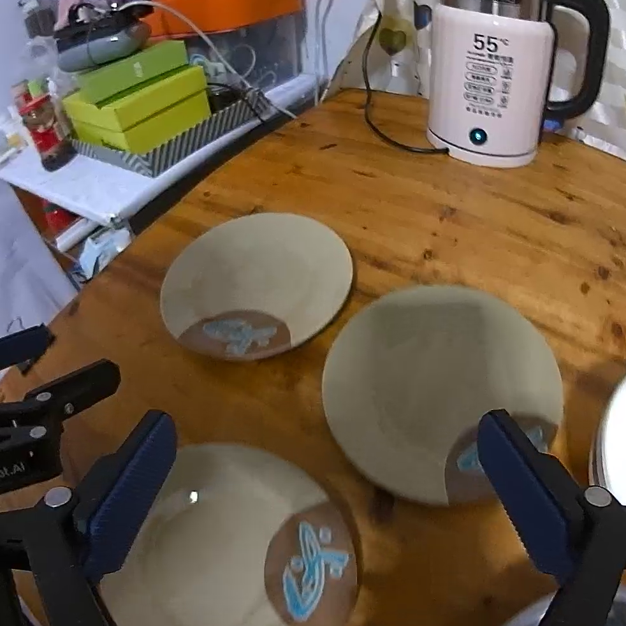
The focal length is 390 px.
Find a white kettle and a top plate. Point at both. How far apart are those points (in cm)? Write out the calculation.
White kettle: at (493, 33), depth ≈ 29.1 cm
Top plate: at (255, 286), depth ≈ 30.0 cm
Difference in the image plane ≈ 33.3 cm
Depth difference = 30.0 - 29.1 = 0.9 cm
Total distance = √(difference in the image plane² + depth difference²) = √(33.3² + 0.9²) = 33.3 cm
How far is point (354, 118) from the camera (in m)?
0.51
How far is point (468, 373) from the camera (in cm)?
23.5
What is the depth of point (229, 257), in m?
0.32
